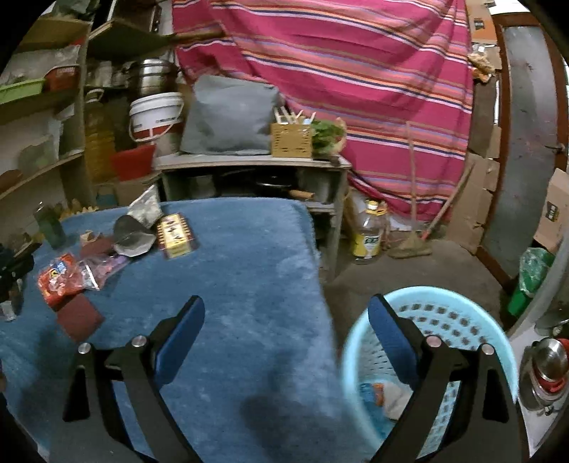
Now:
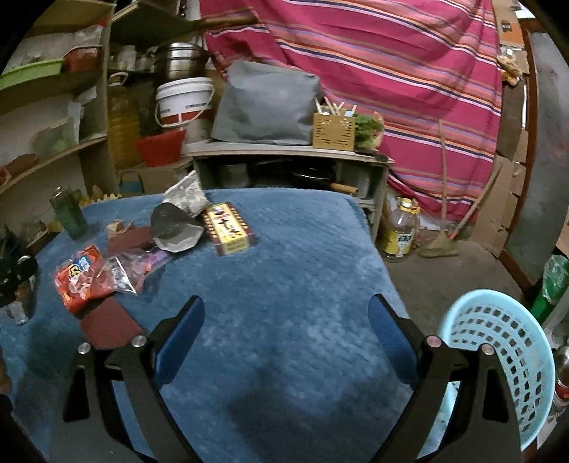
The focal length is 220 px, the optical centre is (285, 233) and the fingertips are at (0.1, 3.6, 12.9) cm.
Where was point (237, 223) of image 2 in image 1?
[182, 231]
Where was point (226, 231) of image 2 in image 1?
[172, 238]
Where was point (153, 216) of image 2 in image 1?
[115, 226]
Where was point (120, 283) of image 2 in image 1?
[87, 282]
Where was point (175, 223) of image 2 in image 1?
[129, 232]
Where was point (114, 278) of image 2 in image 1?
[83, 278]
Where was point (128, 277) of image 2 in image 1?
[94, 277]
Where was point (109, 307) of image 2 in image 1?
[79, 302]
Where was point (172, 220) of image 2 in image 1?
[128, 229]
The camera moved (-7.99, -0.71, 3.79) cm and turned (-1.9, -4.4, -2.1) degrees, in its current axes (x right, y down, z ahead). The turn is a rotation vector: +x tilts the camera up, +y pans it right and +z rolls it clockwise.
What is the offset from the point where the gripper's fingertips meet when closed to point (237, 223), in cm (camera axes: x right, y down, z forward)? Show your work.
In image 1: (182, 231)
Lens distortion: too large to triangulate
Depth by eye ≈ 33.2 cm
Right of the camera ≈ -7.4 cm
Down from the camera ≈ -1.6 cm
From the fingertips = (right, down, depth) − fingertips = (-7.4, -1.6, 33.2) − (0.1, 3.6, 12.9) = (-7.5, -5.2, 20.3) cm
Would closing now pinch that exact spot? no
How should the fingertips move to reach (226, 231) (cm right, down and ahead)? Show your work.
In image 1: (172, 238)
Lens distortion: too large to triangulate
Depth by eye ≈ 31.3 cm
Right of the camera ≈ -8.6 cm
Down from the camera ≈ -0.4 cm
From the fingertips = (right, down, depth) − fingertips = (-8.6, -0.4, 31.3) − (0.1, 3.6, 12.9) = (-8.7, -4.0, 18.4) cm
Would closing now pinch that exact spot? no
